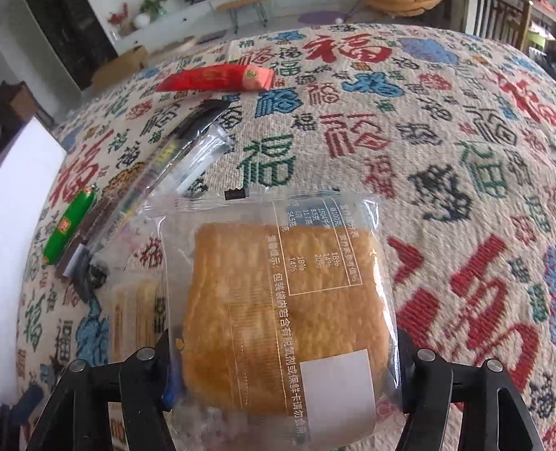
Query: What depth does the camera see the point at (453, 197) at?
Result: 14.3 cm
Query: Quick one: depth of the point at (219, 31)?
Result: 190.3 cm
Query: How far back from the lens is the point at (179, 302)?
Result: 8.7 cm
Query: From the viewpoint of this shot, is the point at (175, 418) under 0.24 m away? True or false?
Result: true
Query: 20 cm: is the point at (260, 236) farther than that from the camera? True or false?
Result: false
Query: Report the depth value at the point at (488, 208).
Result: 13.2 cm
